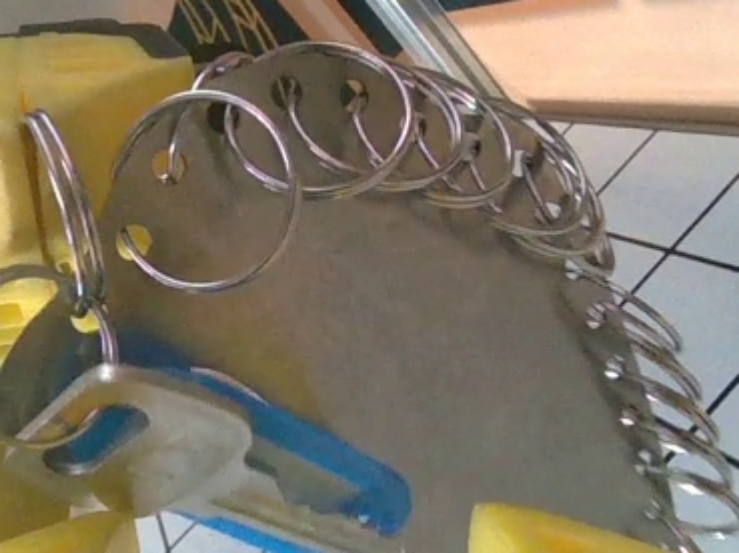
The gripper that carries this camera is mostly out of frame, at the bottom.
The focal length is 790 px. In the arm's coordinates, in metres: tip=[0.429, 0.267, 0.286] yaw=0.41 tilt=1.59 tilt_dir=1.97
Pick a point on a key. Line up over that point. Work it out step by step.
Key: pixel (249, 471)
Where the gripper would land: (303, 548)
Gap right in the image ≈ -0.003 m
Gap up in the image ≈ 0.008 m
Image right, in the arm's axes = (cos(yaw), sin(yaw)) = (cos(0.41), sin(0.41)) = (0.917, 0.399)
Image up, in the arm's axes = (-sin(yaw), cos(yaw)) = (-0.399, 0.917)
Move = gap right * image right + gap up * image up = -0.003 * (0.917, 0.399) + 0.008 * (-0.399, 0.917) = (-0.006, 0.006) m
Goal = tip + move = (0.429, 0.267) + (-0.006, 0.006) = (0.423, 0.273) m
Distance to move = sqrt((-0.006)^2 + 0.006^2) = 0.008 m
Lined up before moving (within 0.02 m)? 0.008 < 0.02, so yes
